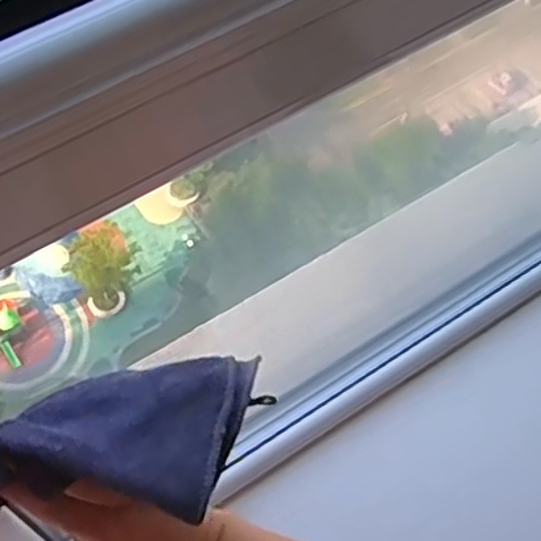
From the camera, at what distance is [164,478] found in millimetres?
329

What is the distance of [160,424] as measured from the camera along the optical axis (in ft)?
1.118

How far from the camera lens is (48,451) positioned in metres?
0.315

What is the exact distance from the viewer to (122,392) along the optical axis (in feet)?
1.127

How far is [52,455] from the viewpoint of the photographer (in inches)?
12.40

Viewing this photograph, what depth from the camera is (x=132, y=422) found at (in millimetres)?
336

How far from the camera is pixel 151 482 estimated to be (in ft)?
1.072
